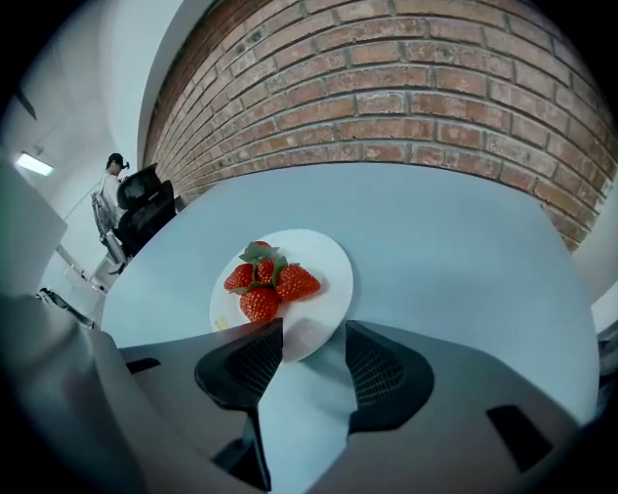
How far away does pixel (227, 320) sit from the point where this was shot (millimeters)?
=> 125 mm
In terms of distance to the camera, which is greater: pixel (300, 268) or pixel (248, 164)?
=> pixel (248, 164)
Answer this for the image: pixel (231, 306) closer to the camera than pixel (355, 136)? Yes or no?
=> yes
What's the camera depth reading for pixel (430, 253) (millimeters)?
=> 130 mm
